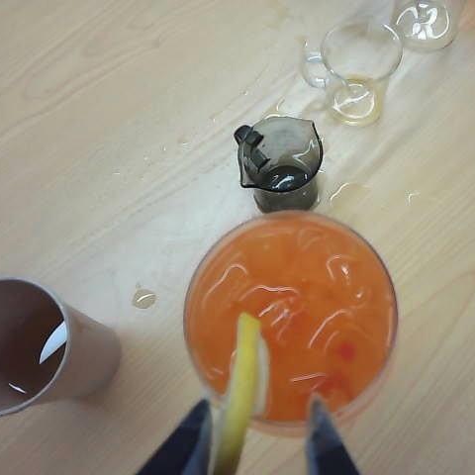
If someone meant to list the beige paper cup located at [20, 312] and the lemon slice located at [244, 401] from right to left but mistakenly went left to right, which would they name first, the lemon slice located at [244, 401] or the beige paper cup located at [20, 312]?

the beige paper cup

If this shot were printed on clear film and looked at from the front, would the beige paper cup located at [20, 312] appear on the left or right of the lemon slice located at [244, 401]?

left

Which of the lemon slice located at [244, 401] or the beige paper cup located at [20, 312] could the wrist camera touch with a shorter straight move?

the lemon slice

To focus on the beige paper cup located at [20, 312] instead of the lemon slice located at [244, 401], should a photographer set the lens nearer or farther?

farther

